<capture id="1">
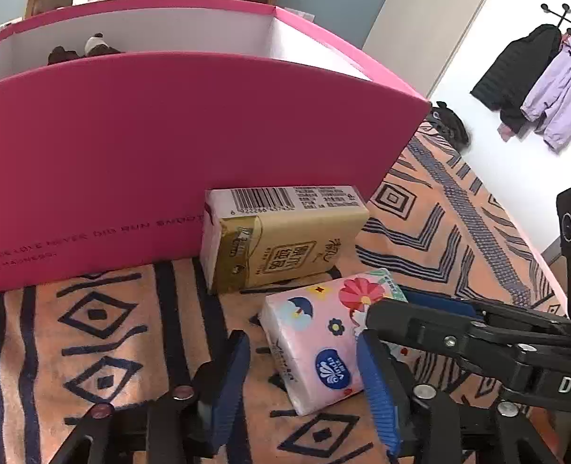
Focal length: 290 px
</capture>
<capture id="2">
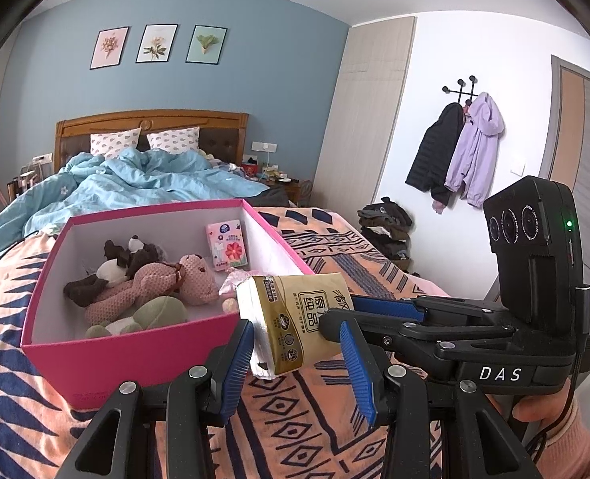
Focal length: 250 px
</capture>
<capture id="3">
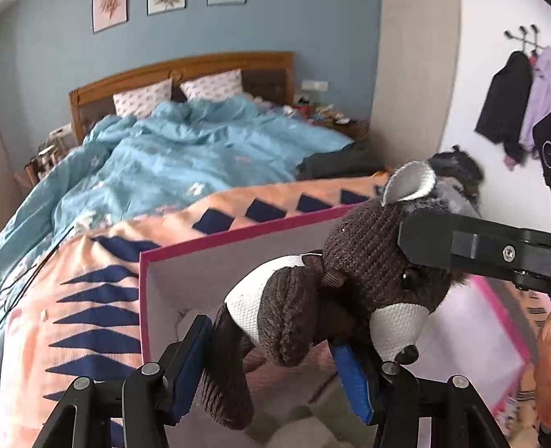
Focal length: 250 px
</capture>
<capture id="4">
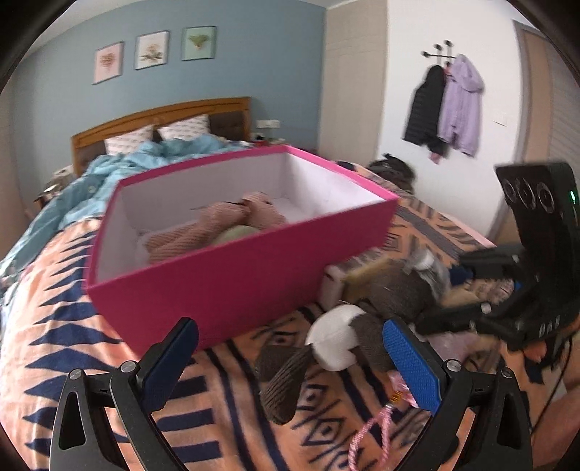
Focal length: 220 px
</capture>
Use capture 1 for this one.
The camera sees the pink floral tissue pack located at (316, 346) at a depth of 11.5 cm.
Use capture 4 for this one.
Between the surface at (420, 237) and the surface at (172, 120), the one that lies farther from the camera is the surface at (172, 120).
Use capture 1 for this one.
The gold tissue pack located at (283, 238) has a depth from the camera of 12.3 cm.
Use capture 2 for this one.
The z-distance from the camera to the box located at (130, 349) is 14.0 cm.
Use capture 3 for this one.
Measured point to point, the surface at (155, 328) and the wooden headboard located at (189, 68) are 195.4 cm apart.
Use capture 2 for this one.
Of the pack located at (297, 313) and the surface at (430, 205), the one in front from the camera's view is the pack located at (297, 313).
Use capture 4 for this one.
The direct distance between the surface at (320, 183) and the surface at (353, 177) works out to 7.3 cm.
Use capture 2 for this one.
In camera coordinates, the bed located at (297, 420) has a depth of 20.0 cm.
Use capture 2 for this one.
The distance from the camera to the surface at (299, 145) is 242.3 cm.
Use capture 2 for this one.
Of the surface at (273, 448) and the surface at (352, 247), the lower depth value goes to the surface at (273, 448).
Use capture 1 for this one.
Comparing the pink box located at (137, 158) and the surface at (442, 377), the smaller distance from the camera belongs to the pink box located at (137, 158).
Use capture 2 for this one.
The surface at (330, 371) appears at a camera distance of 26.5 cm.
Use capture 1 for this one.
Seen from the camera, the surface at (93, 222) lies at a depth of 10.4 cm.
